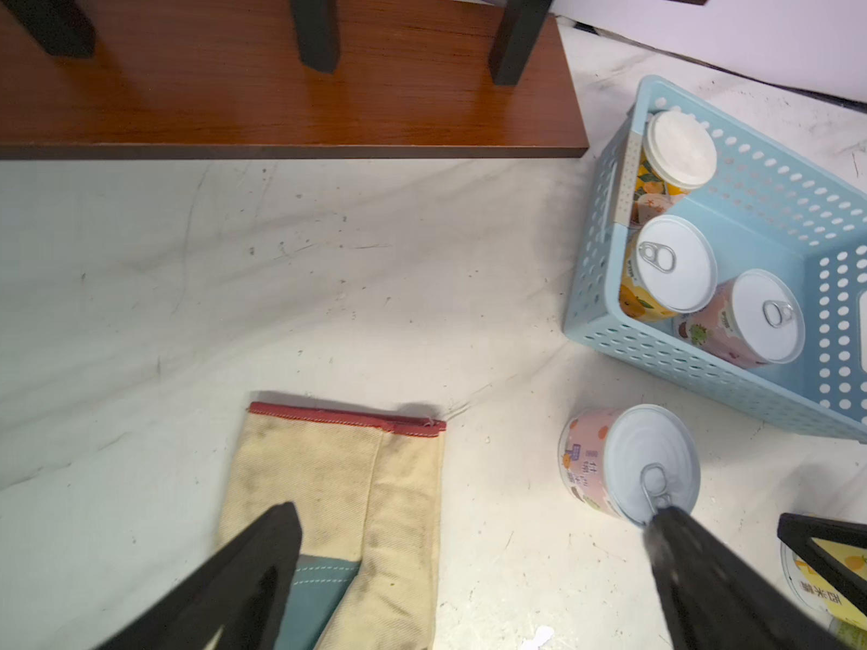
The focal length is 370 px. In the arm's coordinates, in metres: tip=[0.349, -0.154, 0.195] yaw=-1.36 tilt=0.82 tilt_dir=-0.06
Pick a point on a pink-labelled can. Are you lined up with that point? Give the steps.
Pink-labelled can: pixel (630, 468)
Spot straight below the gripper: (412, 479)
Offset right in the picture ≈ 0.136 m
Offset up in the picture ≈ 0.007 m
Picture right, in the arm's axes = (cos(yaw), sin(yaw)) = (cos(-1.36), sin(-1.36)) = (0.209, -0.978)
Picture up, in the arm's axes = (-sin(yaw), cos(yaw)) = (0.978, 0.209)
Move = offset right * picture right + offset up * picture up = 0.136 * (0.209, -0.978) + 0.007 * (0.978, 0.209) = (0.035, -0.132) m
Target = tip + move = (0.349, -0.154) + (0.035, -0.132) = (0.384, -0.286) m
Distance to move = sqrt(0.035^2 + (-0.132)^2) = 0.137 m
Lined up (within 0.02 m)? 0.137 >= 0.02, so no
